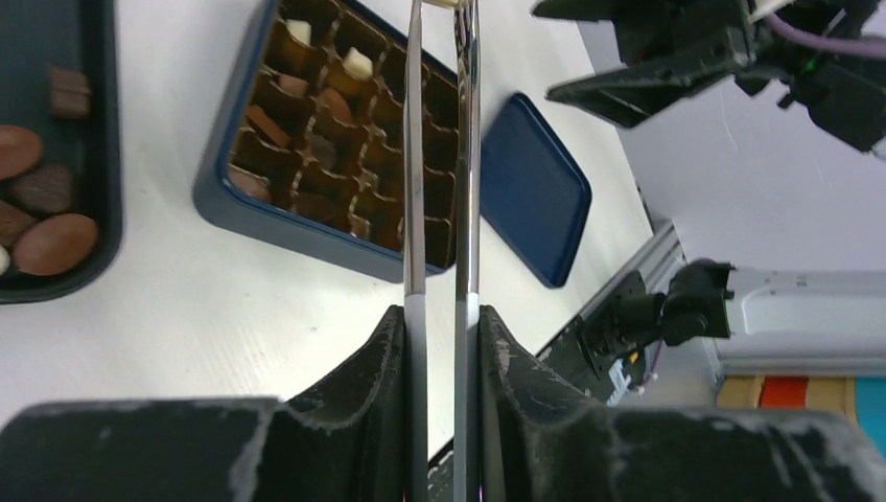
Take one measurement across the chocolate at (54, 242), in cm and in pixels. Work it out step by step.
Physical size ~ 2.7 cm
Edges: (43, 220), (68, 270)
Size in pixels = sqrt((68 - 43)**2 + (270 - 220)**2) = 56 px
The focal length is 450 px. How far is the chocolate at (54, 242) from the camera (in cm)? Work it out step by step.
Distance = focal length * physical size / size in pixels = 450 * 2.7 / 56 = 21.7 cm
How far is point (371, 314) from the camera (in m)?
0.362
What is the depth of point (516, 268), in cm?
49.5
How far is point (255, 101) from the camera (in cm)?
30.1
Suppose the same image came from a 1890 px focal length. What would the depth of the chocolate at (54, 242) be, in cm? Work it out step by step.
Distance = focal length * physical size / size in pixels = 1890 * 2.7 / 56 = 91.1 cm
